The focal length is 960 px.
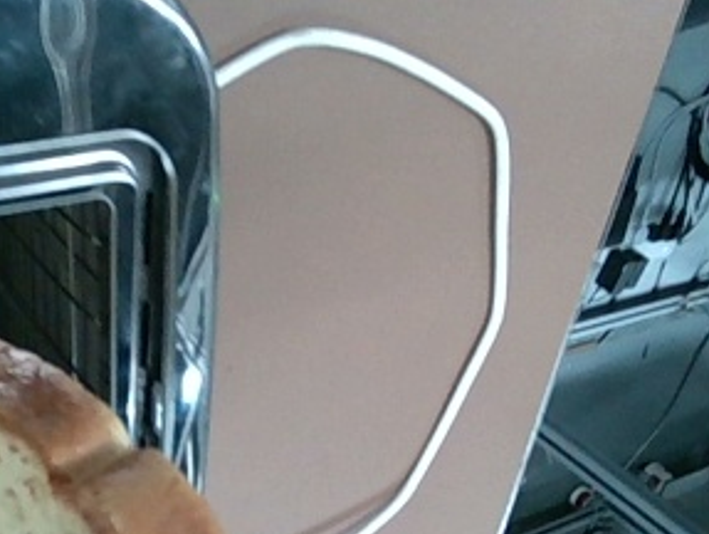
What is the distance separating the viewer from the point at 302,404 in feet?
1.873

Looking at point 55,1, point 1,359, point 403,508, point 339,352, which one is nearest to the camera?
point 1,359

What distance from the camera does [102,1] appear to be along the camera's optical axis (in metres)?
0.201

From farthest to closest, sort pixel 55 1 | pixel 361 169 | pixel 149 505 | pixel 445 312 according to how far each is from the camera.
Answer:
pixel 445 312 → pixel 361 169 → pixel 55 1 → pixel 149 505

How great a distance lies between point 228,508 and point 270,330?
12.6cm

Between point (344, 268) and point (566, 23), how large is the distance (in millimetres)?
177

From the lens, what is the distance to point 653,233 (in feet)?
6.458

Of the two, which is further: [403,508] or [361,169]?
[403,508]

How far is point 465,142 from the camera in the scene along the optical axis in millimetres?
553

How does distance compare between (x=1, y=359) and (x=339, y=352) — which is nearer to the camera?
(x=1, y=359)

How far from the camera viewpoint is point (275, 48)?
448mm

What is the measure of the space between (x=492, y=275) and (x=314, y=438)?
0.151 metres

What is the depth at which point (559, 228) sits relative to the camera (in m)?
0.639

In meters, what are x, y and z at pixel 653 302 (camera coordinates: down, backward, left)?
(0.081, -2.080, -0.607)

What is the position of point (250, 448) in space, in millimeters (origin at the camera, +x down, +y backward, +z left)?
(108, -559, 62)

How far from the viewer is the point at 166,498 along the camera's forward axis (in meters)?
0.135

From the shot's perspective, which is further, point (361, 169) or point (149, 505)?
point (361, 169)

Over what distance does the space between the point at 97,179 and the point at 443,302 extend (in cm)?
40.7

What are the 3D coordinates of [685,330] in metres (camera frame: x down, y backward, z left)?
(0.148, -2.248, -0.728)

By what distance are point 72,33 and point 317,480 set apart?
455 mm

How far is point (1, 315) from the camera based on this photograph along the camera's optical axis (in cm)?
27.6

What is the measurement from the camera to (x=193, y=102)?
22.5 cm

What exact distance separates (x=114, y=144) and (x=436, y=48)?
31.7cm
